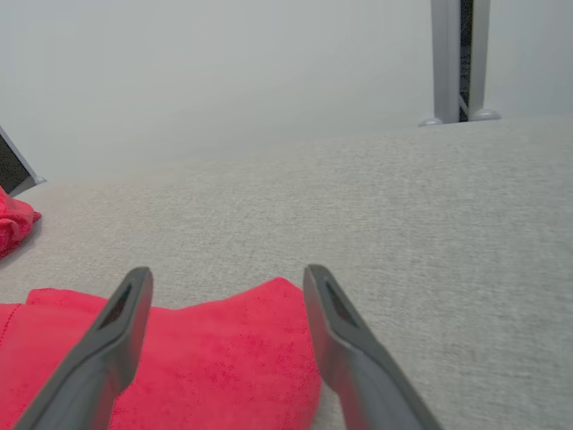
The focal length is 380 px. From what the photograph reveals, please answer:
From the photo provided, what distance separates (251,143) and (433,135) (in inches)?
15.99

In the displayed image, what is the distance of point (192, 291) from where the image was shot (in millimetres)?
229

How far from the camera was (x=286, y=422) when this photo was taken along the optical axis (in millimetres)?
129

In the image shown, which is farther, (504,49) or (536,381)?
(504,49)

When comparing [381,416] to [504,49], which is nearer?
[381,416]

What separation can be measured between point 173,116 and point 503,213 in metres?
0.60

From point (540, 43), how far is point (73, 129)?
0.84 meters

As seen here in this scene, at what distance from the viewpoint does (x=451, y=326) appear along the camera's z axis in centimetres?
17.8

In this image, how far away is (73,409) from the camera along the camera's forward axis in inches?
2.31

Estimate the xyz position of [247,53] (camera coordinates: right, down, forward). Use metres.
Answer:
(-0.061, -0.255, 0.589)

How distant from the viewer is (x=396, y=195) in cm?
26.1

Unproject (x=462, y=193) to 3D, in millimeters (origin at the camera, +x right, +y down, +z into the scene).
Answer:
(105, -13, 250)

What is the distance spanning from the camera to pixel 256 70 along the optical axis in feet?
1.97

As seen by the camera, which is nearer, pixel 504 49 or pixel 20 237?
pixel 20 237

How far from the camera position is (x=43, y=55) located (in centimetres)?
67.6

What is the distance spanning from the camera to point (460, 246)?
21.3 cm

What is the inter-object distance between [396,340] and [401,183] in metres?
0.12

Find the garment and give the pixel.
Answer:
(192, 367)
